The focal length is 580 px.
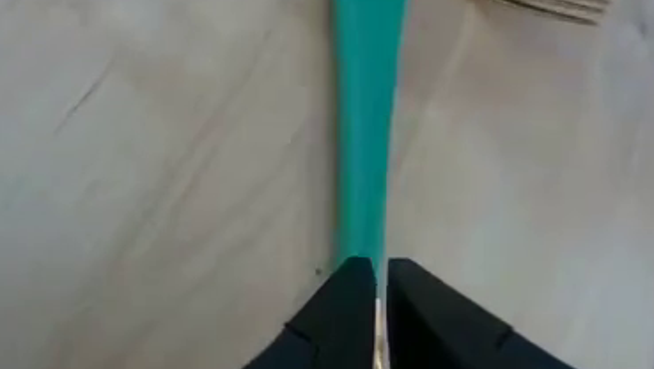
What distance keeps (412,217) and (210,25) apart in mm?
64

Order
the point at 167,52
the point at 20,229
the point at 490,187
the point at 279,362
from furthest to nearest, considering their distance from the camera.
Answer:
the point at 490,187 → the point at 167,52 → the point at 20,229 → the point at 279,362

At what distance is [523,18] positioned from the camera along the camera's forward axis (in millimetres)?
177

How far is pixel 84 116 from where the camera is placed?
0.372 feet

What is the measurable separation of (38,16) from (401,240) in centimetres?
9.2

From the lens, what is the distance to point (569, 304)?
0.152 metres

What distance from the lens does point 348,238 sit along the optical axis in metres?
0.123

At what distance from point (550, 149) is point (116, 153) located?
0.118 metres

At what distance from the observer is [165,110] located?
0.393 ft

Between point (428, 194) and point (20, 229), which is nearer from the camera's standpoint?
point (20, 229)

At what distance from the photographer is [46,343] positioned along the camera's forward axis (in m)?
0.100

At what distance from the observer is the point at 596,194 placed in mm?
169

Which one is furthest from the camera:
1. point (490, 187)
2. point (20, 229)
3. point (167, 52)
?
point (490, 187)

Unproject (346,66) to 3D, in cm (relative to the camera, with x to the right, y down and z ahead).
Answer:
(0.4, -2.8, 13.6)

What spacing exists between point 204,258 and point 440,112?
0.073 m

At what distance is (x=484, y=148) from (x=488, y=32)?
0.122 ft

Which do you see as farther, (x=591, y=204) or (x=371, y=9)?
(x=591, y=204)

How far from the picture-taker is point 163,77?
0.400ft

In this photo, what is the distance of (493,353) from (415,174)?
7.7cm

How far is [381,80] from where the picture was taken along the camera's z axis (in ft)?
0.450

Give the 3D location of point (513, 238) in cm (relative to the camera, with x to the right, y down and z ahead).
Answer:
(4.8, 1.4, 14.9)

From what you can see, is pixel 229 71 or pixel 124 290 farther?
pixel 229 71

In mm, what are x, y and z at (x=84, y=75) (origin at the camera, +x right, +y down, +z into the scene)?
(-50, -22, 116)
